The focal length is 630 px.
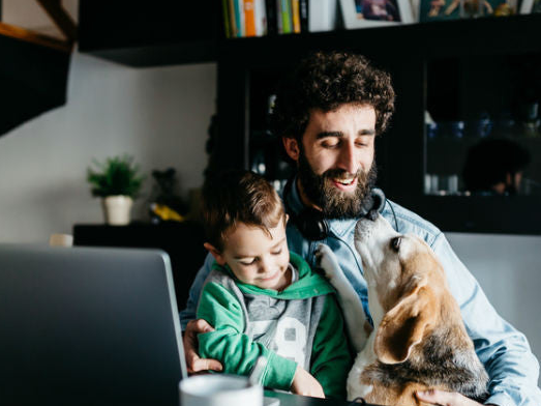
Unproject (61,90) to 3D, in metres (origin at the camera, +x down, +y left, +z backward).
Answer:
(-0.57, 1.07, -3.21)

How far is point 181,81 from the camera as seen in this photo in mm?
3014

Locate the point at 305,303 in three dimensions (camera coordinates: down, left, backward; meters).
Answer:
(0.23, -0.08, -1.41)

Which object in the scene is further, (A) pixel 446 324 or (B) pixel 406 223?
(B) pixel 406 223

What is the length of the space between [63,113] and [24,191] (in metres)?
0.47

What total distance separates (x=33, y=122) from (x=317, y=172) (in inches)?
89.4

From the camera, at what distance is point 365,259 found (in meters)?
1.41

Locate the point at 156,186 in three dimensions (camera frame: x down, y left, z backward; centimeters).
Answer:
(-8, 55, -302)

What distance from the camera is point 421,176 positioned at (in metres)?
2.22

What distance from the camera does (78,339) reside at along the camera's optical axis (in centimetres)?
85

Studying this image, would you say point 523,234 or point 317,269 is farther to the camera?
point 523,234

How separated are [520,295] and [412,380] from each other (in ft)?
4.29

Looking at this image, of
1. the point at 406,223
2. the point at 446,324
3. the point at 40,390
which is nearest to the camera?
the point at 40,390

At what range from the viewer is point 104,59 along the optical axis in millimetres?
2993

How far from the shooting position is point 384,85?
1.65 meters

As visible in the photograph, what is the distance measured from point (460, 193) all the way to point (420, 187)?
5.4 inches

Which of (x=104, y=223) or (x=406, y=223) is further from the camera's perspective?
(x=104, y=223)

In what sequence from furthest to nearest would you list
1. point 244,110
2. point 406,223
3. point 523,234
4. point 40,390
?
point 244,110, point 523,234, point 406,223, point 40,390

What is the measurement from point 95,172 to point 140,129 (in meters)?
0.33

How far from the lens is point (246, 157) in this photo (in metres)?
2.50

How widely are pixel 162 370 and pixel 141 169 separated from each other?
2340 millimetres

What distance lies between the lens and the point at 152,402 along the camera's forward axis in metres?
0.84

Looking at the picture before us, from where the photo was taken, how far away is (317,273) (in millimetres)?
1456
